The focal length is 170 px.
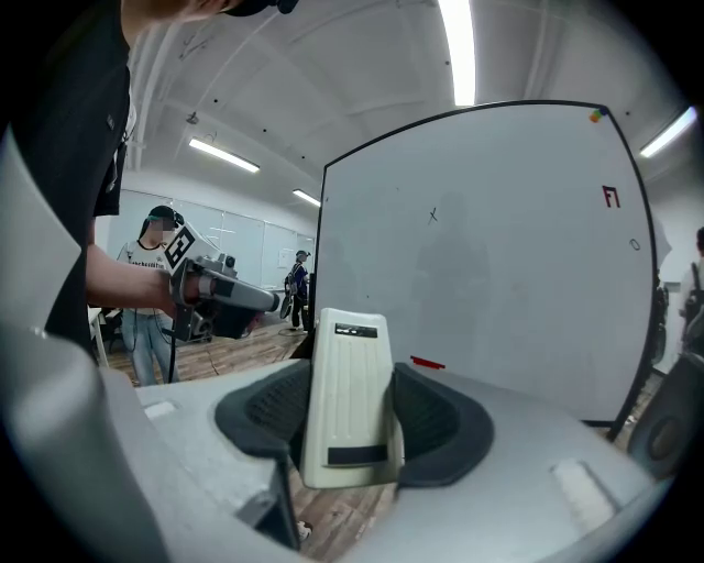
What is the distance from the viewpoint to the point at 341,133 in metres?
2.667

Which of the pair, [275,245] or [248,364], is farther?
[275,245]

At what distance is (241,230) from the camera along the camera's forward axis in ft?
11.824

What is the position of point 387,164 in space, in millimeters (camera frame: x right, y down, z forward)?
(142, -471, 581)

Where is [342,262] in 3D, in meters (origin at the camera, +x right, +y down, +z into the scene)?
(-0.043, -0.083, 0.718)

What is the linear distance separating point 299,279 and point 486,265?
11.025ft

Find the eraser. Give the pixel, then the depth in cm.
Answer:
(350, 388), 8.7 cm

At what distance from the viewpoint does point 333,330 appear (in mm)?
106

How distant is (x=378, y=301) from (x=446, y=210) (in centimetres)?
37.7

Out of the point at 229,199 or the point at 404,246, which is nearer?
the point at 404,246

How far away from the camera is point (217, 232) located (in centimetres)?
309.8

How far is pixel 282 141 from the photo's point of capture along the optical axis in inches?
105.31

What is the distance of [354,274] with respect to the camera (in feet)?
2.194

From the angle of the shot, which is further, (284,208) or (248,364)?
(284,208)

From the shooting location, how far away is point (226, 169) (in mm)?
2899

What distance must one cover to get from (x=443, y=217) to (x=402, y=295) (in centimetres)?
28.1

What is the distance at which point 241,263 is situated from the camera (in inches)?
144.76

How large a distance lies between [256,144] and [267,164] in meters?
0.670
